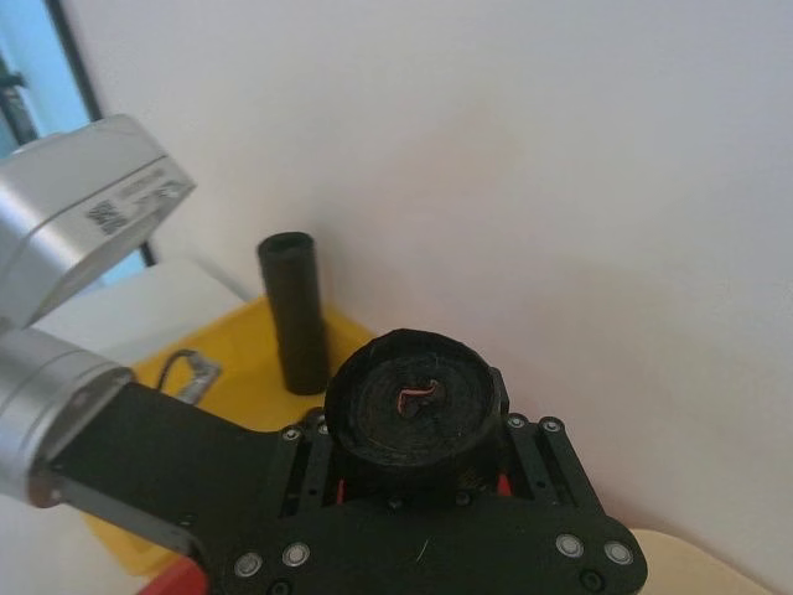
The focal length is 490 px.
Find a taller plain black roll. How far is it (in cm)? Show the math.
Location: (288, 259)
Edge pixels: (274, 316), (319, 310)
Size in the image = √((319 − 274)² + (316 − 310)²) = 45 px
True size ≈ 3.8 cm
Distance = focal length × true size ÷ size in the image = 490 × 3.8 ÷ 45 = 41.4 cm
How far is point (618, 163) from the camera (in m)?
0.23
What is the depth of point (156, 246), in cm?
80.1
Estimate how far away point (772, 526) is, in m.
0.25
